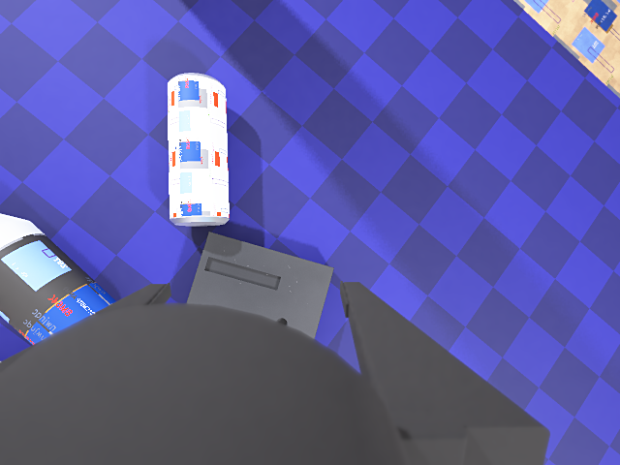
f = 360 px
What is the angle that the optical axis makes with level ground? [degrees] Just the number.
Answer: 81
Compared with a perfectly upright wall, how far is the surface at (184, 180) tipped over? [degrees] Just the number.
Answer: 70
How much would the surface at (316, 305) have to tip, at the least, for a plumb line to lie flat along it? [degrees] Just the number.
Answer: 90
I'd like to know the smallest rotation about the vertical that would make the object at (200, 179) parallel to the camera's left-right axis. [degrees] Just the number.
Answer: 88
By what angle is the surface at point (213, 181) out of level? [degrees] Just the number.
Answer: 37
